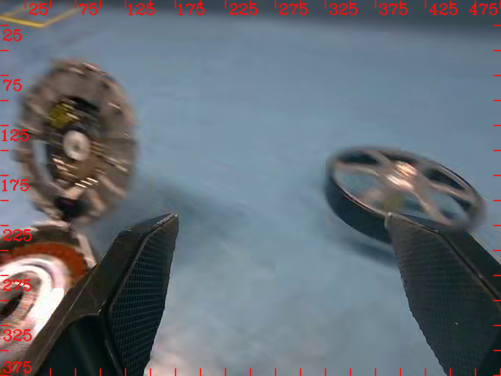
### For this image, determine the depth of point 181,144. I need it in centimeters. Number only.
28.3

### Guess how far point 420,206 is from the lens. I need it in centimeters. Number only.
17.4

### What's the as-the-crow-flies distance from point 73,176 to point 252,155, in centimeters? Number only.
13.4

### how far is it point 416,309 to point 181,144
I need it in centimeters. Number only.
23.7

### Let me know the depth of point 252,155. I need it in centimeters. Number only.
25.9

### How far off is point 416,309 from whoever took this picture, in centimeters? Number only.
8.5

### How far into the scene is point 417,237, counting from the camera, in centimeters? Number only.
8.4

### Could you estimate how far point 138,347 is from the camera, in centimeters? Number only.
7.1

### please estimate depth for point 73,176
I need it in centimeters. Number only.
18.5

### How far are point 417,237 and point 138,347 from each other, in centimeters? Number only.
7.7

